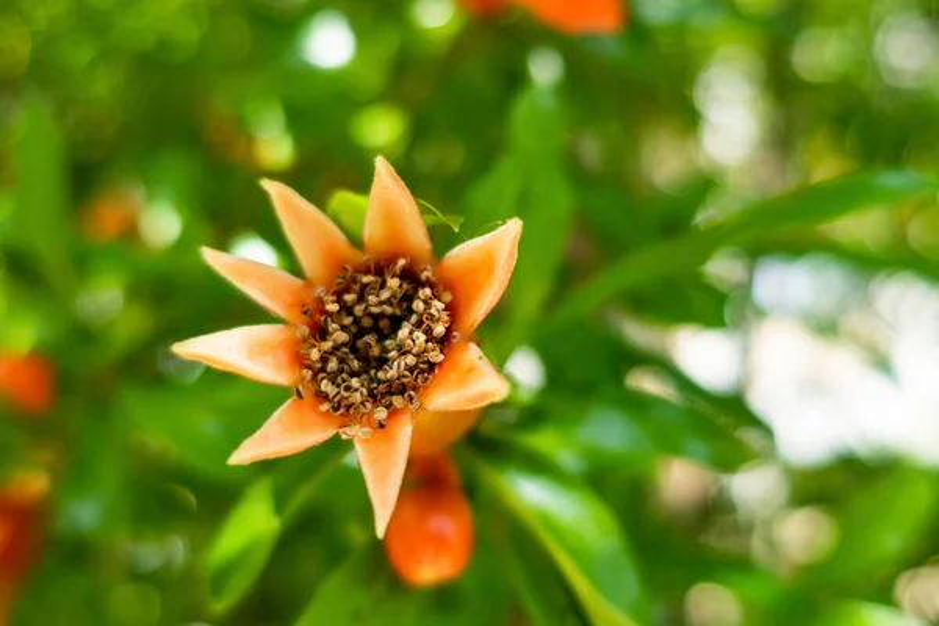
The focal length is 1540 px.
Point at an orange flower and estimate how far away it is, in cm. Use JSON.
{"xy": [363, 332], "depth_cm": 18.1}
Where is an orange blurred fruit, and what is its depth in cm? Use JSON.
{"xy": [431, 536], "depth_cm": 18.5}
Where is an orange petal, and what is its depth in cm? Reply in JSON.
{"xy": [249, 352], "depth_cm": 17.1}
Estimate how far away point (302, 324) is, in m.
0.177
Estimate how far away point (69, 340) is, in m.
0.254
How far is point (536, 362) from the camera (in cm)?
22.8
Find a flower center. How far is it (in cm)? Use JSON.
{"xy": [373, 341], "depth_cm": 18.0}
